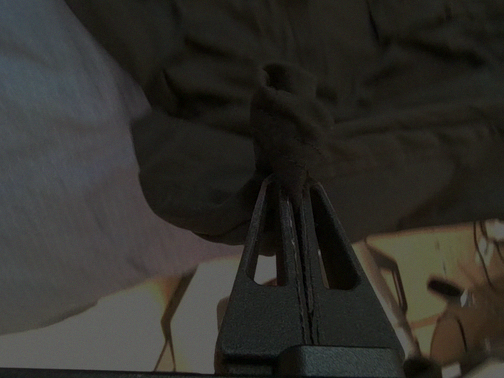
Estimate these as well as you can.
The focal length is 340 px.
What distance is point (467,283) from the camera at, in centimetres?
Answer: About 108.8 cm.
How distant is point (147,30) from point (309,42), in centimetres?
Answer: About 12.7 cm.
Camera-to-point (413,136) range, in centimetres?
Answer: About 21.7 cm.
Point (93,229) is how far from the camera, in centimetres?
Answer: About 25.6 cm.
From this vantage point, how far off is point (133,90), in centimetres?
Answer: About 25.1 cm.
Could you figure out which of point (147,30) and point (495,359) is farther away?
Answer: Point (495,359).
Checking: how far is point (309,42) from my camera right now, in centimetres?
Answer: About 28.0 cm.
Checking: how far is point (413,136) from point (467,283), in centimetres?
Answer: About 111.4 cm.
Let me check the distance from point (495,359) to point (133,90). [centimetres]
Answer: About 39.4 cm.
